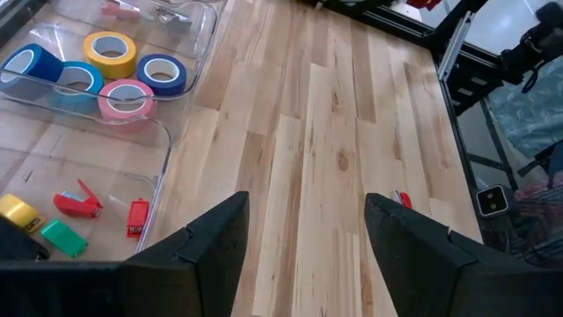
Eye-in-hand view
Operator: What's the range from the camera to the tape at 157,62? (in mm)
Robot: approx. 386 millimetres
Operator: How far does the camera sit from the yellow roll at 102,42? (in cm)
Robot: approx. 37.4 centimetres
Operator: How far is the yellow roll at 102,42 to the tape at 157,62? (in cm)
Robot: approx. 7.3 centimetres
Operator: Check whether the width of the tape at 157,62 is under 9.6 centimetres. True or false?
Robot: true
